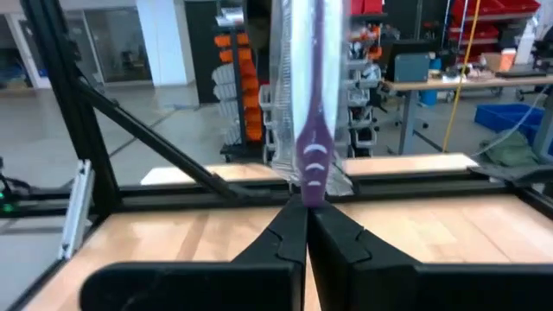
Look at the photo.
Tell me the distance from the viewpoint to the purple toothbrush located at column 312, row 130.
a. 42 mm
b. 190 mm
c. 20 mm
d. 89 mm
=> d
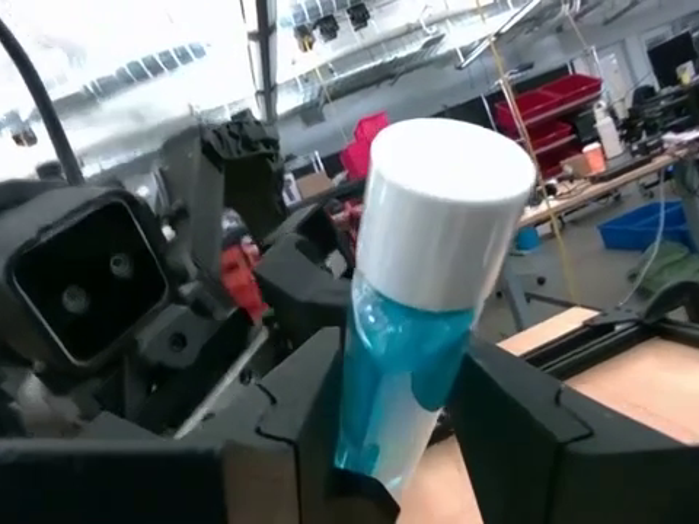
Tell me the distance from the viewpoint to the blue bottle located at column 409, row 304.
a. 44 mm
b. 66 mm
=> b
